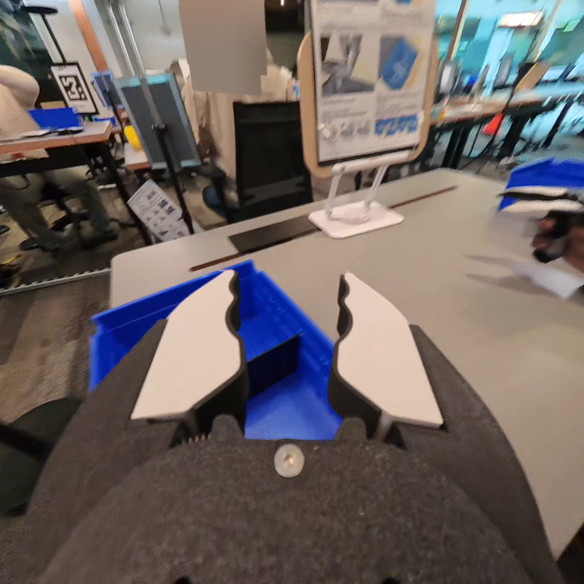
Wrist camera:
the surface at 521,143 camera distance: 378 centimeters
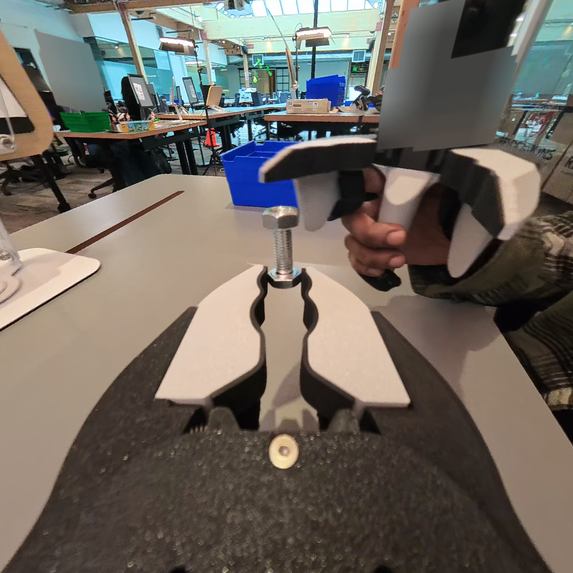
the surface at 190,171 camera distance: 318 centimeters
